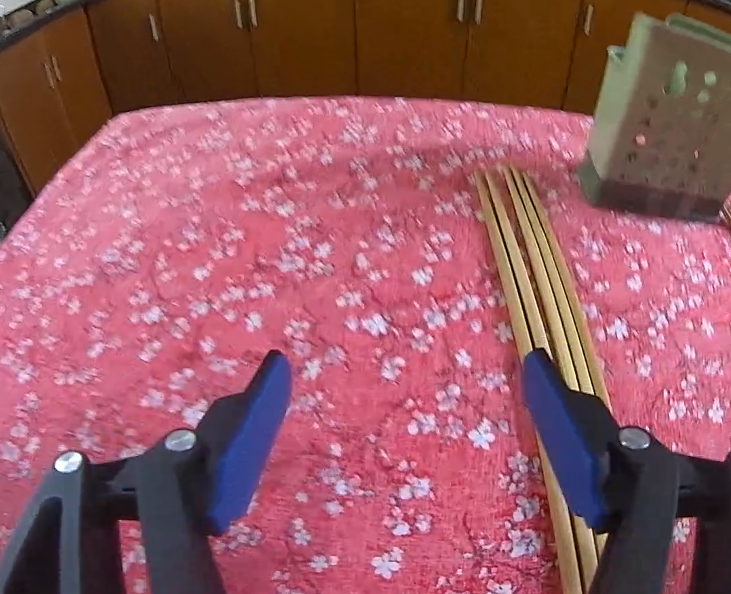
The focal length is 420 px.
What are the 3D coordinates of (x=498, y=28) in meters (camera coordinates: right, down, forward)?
(0.428, -0.888, 1.122)

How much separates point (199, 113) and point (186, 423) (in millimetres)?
332

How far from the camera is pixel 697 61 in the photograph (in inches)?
6.26

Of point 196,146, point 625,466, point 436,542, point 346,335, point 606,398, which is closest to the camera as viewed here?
point 625,466

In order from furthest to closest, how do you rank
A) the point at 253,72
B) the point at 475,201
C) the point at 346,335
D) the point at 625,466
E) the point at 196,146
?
1. the point at 253,72
2. the point at 196,146
3. the point at 475,201
4. the point at 346,335
5. the point at 625,466

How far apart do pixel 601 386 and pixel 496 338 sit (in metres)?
0.06

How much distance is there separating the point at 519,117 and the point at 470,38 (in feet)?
3.59

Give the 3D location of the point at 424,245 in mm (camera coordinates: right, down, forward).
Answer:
(35, -31, 247)

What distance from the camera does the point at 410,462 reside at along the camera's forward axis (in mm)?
167

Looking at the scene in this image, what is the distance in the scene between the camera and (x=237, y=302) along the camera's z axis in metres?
0.23

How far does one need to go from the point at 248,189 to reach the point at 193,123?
150 mm

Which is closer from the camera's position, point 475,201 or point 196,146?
point 475,201

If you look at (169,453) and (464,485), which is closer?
(169,453)

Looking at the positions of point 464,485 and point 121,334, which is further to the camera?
point 121,334

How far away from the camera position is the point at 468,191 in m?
0.28

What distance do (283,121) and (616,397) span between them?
0.34 m

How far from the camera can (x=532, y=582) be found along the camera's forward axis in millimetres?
127

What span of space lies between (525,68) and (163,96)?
1.45 meters

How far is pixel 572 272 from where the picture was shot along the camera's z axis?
0.745 feet

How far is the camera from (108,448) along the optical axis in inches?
6.65

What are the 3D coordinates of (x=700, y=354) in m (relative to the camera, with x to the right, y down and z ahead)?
(0.188, 0.039, 0.179)

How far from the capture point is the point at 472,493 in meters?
0.15

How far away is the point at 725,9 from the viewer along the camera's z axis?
79.5 cm
